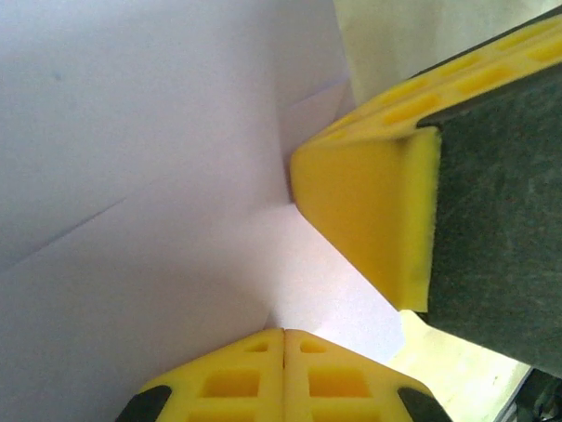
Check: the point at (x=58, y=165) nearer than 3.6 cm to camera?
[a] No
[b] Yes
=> [a]
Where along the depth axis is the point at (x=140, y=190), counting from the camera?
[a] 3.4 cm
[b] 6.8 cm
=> [b]
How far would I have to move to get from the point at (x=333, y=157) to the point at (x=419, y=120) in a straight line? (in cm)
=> 1.8 cm
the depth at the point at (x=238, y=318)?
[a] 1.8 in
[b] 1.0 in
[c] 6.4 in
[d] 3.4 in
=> [d]
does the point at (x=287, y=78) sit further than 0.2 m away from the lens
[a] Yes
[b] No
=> [b]
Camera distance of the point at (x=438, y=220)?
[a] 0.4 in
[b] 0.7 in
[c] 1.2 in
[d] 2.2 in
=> [d]
